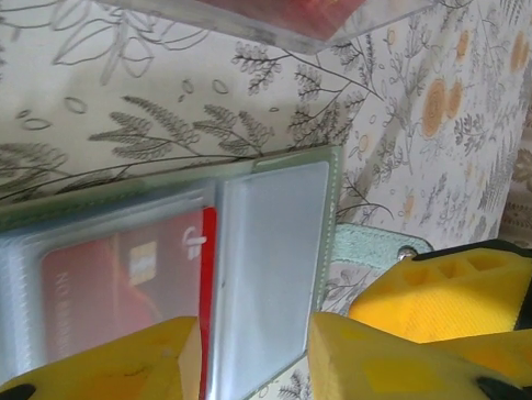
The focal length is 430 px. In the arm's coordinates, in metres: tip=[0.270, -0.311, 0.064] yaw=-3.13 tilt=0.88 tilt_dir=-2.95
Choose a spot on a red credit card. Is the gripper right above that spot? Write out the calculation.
Red credit card: pixel (110, 287)
Where the gripper would land: (156, 282)
Error right in the image: about -0.014 m
Error up in the image: about 0.004 m
Image right, in the arm's axes = (cos(yaw), sin(yaw)) = (cos(-3.13), sin(-3.13)) = (-1.000, -0.012)
Image up, in the arm's axes = (-sin(yaw), cos(yaw)) = (0.012, -1.000)
Move = error right * image right + error up * image up = -0.014 * (-1.000, -0.012) + 0.004 * (0.012, -1.000) = (0.014, -0.004) m
New position = tip + move = (0.270, -0.311) + (0.014, -0.004) = (0.284, -0.315) m
Distance to move = sqrt(0.014^2 + (-0.004)^2) = 0.015 m
Lined up (within 0.02 m)? 0.015 < 0.02, so yes
